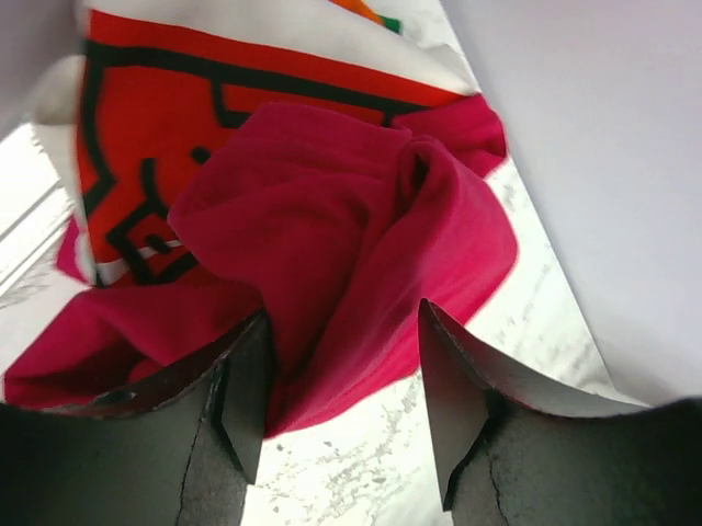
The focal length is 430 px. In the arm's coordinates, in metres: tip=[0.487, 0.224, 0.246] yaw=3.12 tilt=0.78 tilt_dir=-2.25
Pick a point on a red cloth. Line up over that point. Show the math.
Red cloth: pixel (337, 219)
Going straight down, the gripper lands at: (352, 318)
Gap right in the picture ≈ 0.000 m
Gap up in the picture ≈ 0.033 m
Picture right, in the arm's axes = (cos(yaw), sin(yaw)) = (cos(3.12), sin(3.12)) = (-1.000, 0.022)
Picture up, in the arm's axes = (-sin(yaw), cos(yaw)) = (-0.022, -1.000)
Move = gap right × picture right + gap up × picture up = 0.000 × (-1.000, 0.022) + 0.033 × (-0.022, -1.000) = (-0.001, -0.033) m
New position = tip + move = (0.487, 0.224) + (-0.001, -0.033) = (0.486, 0.191) m
Length of the move = √((-0.001)² + (-0.033)²) = 0.033 m
Lined up before the move (within 0.02 m)? 0.033 ≥ 0.02, so no
